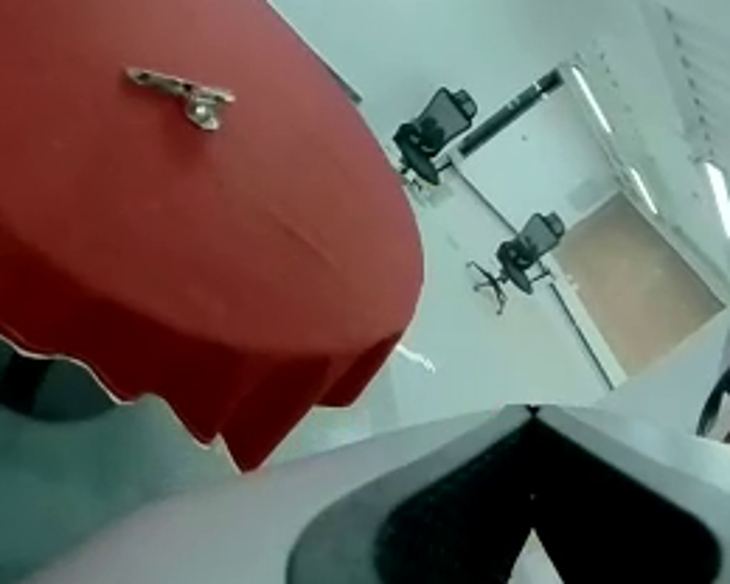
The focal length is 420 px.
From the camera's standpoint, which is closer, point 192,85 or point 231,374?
point 231,374

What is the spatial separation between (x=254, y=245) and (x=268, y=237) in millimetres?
30

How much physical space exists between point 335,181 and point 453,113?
3.238 meters

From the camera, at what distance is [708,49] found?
6.547 ft

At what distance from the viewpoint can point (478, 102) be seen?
3.891 meters

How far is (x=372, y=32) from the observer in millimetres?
3421

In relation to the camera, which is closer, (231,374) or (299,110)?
(231,374)

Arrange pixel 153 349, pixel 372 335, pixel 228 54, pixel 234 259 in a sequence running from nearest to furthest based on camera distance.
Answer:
pixel 153 349 → pixel 234 259 → pixel 372 335 → pixel 228 54

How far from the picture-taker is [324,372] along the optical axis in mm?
501

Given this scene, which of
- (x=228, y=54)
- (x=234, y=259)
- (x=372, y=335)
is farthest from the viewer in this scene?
(x=228, y=54)

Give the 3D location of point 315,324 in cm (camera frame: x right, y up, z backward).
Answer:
(-5.4, -3.6, -49.3)

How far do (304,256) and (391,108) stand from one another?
3843mm

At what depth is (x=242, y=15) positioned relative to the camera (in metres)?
0.827

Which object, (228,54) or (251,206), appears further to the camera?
(228,54)

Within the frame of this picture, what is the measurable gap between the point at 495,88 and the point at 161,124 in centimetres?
406.4

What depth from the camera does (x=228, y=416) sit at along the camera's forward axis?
50.5cm

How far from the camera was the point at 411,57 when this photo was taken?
3580 mm

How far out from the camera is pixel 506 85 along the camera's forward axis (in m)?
3.739

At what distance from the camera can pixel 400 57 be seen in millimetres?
3585

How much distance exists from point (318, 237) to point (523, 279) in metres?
4.269

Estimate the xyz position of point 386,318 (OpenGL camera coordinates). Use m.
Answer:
(0.029, -0.038, -0.617)

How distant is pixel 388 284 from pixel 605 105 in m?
5.343

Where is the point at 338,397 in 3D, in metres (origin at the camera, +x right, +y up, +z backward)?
(-0.046, -0.168, -0.710)
